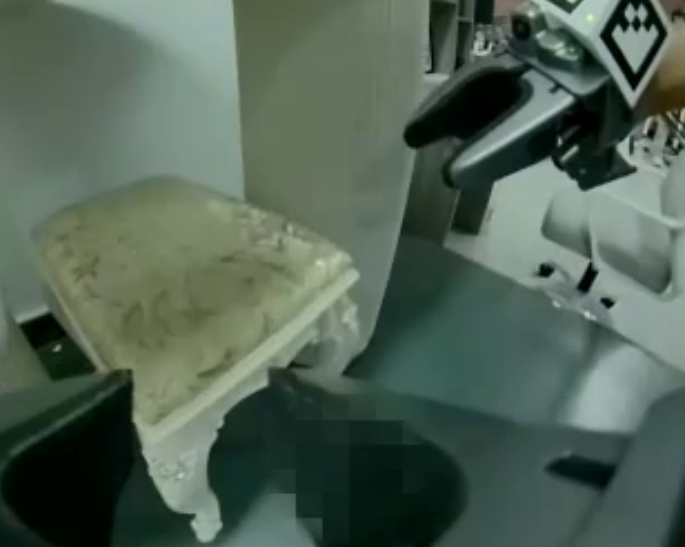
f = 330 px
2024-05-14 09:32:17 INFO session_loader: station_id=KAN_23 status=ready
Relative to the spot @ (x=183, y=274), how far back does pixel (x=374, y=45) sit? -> It's 76 millimeters farther away.
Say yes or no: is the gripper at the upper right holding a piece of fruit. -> No, the jaws of that gripper are open and empty.
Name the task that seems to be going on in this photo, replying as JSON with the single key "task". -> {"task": "handling or moving a small upholstered seat with grippers"}
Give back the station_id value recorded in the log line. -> KAN_23
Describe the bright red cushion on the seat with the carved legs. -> The cushion is not bright red; it is a beige or cream colour with a darker pattern.
